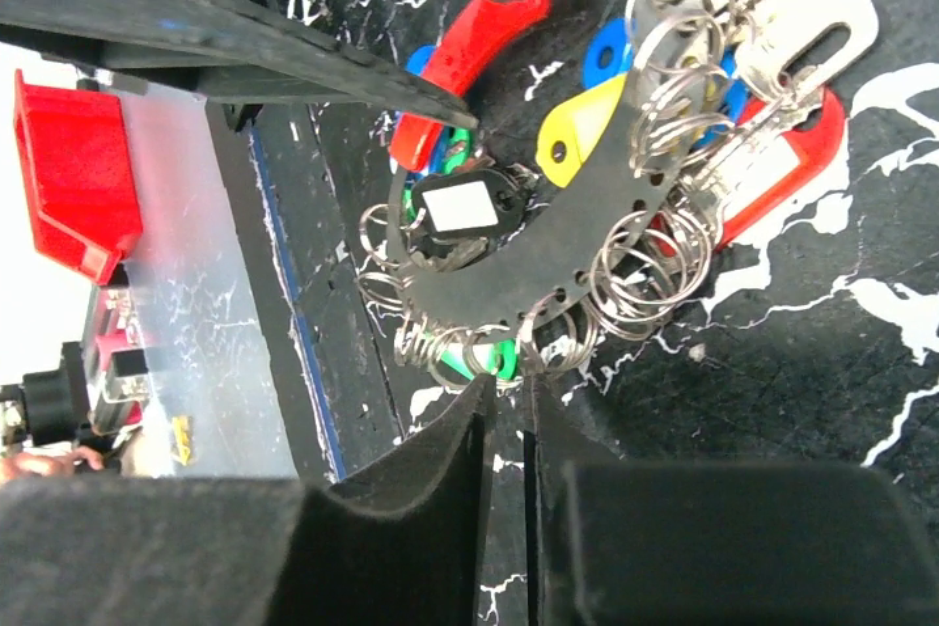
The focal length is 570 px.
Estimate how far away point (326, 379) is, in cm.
29.1
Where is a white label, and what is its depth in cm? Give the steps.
Location: (460, 203)
Edge pixels: (456, 186), (464, 229)
Apparent size = √((464 − 456)² + (229 − 186)²) = 44 px
Physical size ≈ 1.4 cm
Depth = focal length × physical size / apparent size = 570 × 1.4 / 44 = 18.1 cm
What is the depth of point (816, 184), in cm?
11.6
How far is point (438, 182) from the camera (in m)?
0.19
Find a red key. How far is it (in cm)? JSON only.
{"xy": [495, 30], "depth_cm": 16.5}
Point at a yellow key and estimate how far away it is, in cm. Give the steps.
Location: (575, 122)
Edge pixels: (543, 172), (603, 82)
Apparent size = √((603 − 543)² + (172 − 82)²) = 108 px
Physical size ≈ 2.8 cm
Depth = focal length × physical size / apparent size = 570 × 2.8 / 108 = 14.8 cm
